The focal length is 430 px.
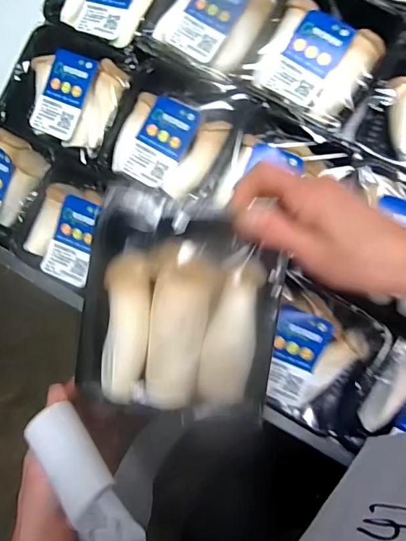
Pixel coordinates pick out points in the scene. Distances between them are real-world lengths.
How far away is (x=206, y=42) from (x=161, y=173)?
164 mm

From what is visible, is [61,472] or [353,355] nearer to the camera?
[61,472]

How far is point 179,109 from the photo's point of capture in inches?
19.68

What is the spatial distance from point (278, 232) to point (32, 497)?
272mm

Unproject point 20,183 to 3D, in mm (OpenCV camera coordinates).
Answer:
(-233, -110, 542)

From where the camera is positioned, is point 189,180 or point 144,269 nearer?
point 144,269

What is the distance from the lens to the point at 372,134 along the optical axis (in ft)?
1.668

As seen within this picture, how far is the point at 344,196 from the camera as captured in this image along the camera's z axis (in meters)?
0.269

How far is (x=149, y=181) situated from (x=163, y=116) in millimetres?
78

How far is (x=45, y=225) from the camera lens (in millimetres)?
525

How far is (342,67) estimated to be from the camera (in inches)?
19.02

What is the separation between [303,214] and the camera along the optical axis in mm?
269

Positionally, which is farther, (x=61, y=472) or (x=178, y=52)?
(x=178, y=52)

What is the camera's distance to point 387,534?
0.615ft

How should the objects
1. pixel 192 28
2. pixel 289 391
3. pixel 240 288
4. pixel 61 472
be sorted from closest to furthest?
pixel 61 472
pixel 240 288
pixel 289 391
pixel 192 28

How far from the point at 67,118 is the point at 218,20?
212 mm

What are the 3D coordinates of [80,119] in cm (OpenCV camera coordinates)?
(-14.9, -18.3, 51.9)

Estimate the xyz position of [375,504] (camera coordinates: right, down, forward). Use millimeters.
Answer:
(85, 115, 212)

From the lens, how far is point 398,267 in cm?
26.5

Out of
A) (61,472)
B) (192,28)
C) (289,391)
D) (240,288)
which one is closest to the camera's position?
(61,472)

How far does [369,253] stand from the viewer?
0.265 m

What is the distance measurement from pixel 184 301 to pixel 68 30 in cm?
43.0

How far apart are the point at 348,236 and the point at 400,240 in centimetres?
3.1
